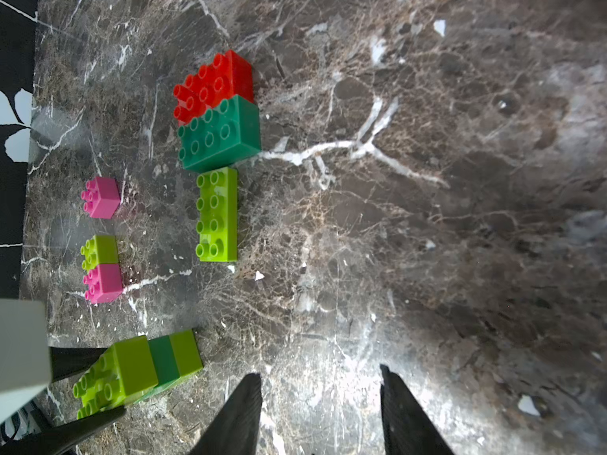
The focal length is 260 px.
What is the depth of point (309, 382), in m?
0.158
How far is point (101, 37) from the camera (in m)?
0.347
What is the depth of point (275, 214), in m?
0.177
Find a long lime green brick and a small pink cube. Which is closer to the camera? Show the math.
Long lime green brick: at (120, 378), depth ≈ 15.7 cm
Small pink cube: at (99, 194), depth ≈ 28.5 cm
Depths: 15.7 < 28.5
Closer to the camera: long lime green brick
